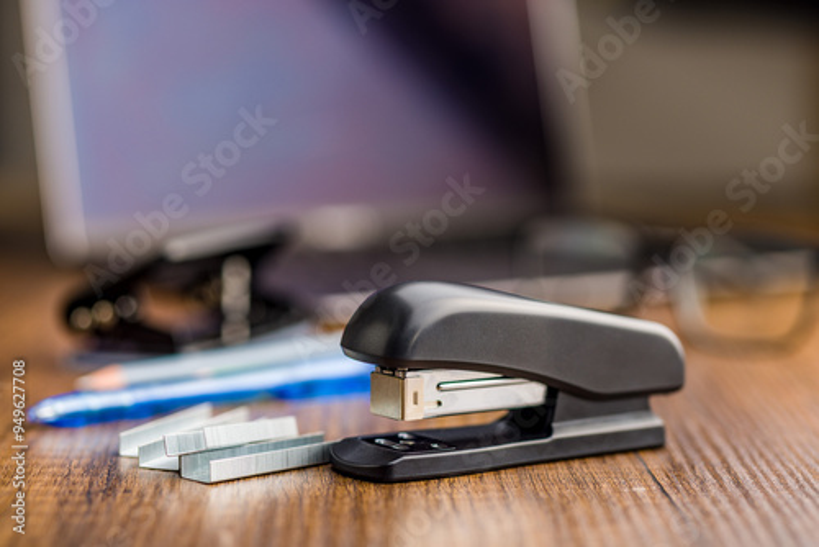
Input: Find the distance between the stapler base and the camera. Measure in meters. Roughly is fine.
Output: Estimated at 0.43 m.
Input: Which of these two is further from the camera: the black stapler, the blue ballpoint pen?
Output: I think the blue ballpoint pen.
